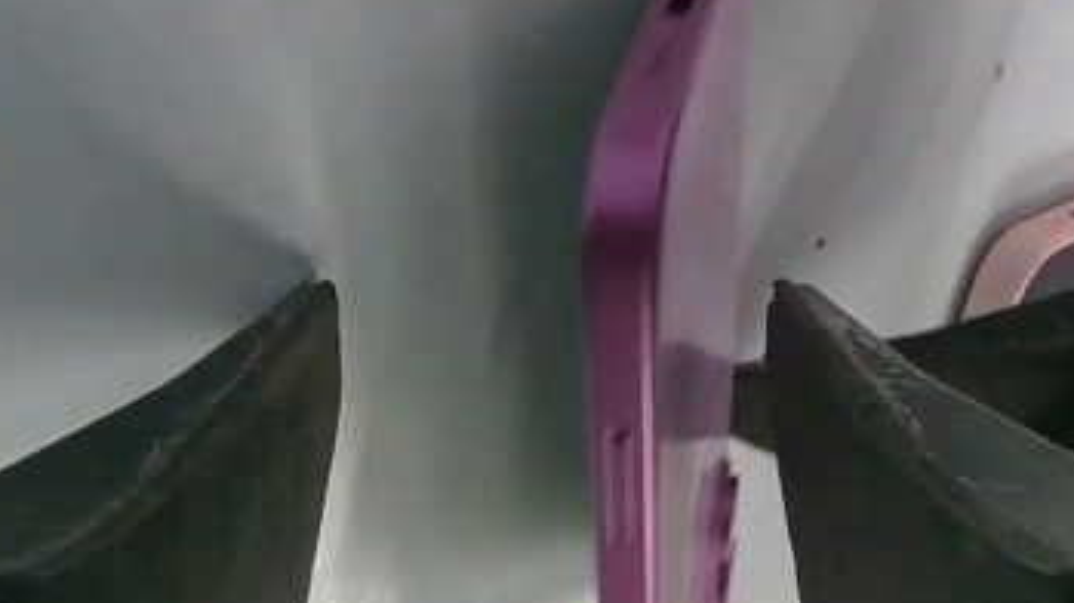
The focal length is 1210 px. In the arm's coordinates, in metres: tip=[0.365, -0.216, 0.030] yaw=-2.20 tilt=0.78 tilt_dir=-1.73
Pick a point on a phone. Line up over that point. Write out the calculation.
Phone: pixel (657, 343)
Spot straight below the gripper: (450, 230)
Offset right in the image ≈ -0.002 m
Offset up in the image ≈ 0.008 m (as if seen from straight overhead; perspective puts the point's pixel below the landing spot)
Image right, in the arm's axes = (cos(yaw), sin(yaw)) = (cos(-2.20), sin(-2.20)) = (-0.589, -0.808)
Image up, in the arm's axes = (-sin(yaw), cos(yaw)) = (0.808, -0.589)
Move = offset right × image right + offset up × image up = -0.002 × (-0.589, -0.808) + 0.008 × (0.808, -0.589) = (0.008, -0.003) m
Target = tip + move = (0.365, -0.216) + (0.008, -0.003) = (0.373, -0.219) m
Length of the move = √(0.008² + (-0.003)²) = 0.009 m
Lined up before moving (within 0.02 m)? 0.009 < 0.02, so yes
